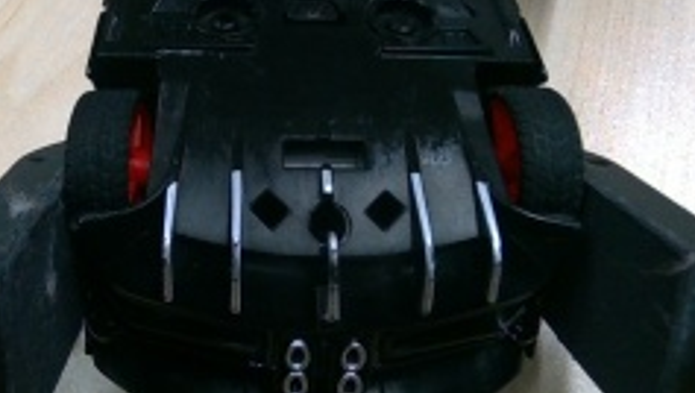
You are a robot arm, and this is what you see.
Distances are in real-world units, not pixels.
**Question:** Between the spot at (x=71, y=16) and the spot at (x=406, y=309), what's the distance?
**Answer:** about 11.8cm

**Question:** Between the spot at (x=473, y=77) and the spot at (x=634, y=186), what's the distance?
**Answer:** about 2.3cm

**Question:** Between the spot at (x=177, y=80) and the spot at (x=620, y=7), what's the distance?
**Answer:** about 10.9cm

**Question:** What's the depth of the spot at (x=177, y=80) in this frame?
**Answer:** about 7.8cm

**Question:** Give me the range from the camera to the spot at (x=473, y=77).
**Answer:** about 8.4cm

**Question:** Less than 10cm from the camera: is that where the spot at (x=406, y=309) is?
**Answer:** yes

